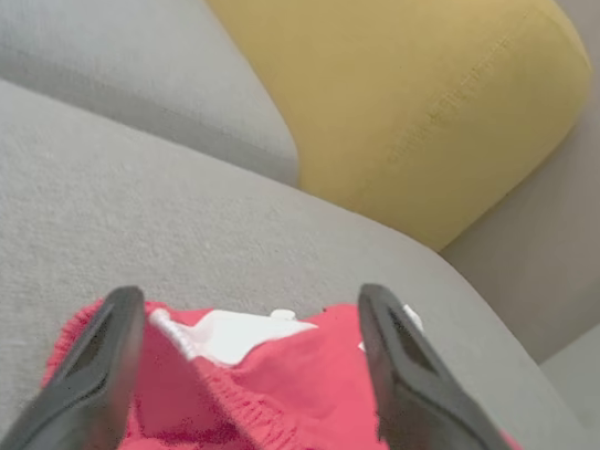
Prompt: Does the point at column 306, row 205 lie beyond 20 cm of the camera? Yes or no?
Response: Yes.

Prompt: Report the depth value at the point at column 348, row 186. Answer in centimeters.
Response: 77.1 cm.

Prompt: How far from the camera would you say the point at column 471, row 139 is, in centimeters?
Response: 75.5 cm.

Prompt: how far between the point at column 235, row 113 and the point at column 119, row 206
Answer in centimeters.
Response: 41.3 cm.

